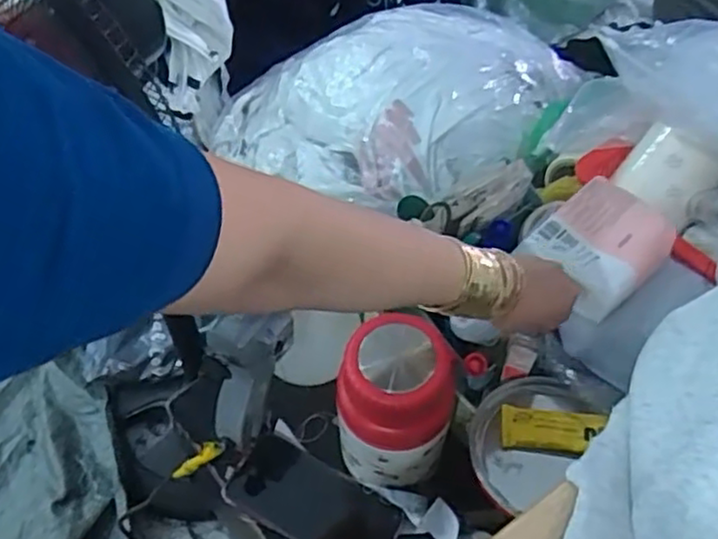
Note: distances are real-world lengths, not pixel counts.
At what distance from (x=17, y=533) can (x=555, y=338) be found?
2.893 ft

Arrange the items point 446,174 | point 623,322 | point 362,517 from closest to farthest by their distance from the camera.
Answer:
point 623,322 < point 362,517 < point 446,174

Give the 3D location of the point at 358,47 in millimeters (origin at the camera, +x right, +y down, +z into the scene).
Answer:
(-1, -390, 1213)

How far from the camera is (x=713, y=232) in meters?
0.647

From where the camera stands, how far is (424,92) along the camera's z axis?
44.72 inches

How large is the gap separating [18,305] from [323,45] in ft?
3.878

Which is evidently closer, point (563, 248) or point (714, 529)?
point (714, 529)

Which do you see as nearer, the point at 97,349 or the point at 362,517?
the point at 362,517

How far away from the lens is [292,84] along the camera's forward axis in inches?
50.35

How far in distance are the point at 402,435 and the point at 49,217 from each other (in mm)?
387

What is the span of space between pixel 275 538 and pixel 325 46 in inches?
37.13

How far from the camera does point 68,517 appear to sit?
104.8 cm

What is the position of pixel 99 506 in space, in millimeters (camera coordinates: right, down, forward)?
(-399, 364, 1062)

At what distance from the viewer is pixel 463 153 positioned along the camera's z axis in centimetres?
108.7

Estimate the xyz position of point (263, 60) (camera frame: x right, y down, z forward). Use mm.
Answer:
(-213, -468, 1547)

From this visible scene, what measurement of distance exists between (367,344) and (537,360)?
0.176 meters

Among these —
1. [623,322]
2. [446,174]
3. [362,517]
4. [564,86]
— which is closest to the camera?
[623,322]

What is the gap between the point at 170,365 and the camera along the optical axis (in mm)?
1142

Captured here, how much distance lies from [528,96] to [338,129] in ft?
1.123

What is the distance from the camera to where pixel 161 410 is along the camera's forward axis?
116.0 centimetres

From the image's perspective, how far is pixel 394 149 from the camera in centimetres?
110.6

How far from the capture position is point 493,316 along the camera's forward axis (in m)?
0.517
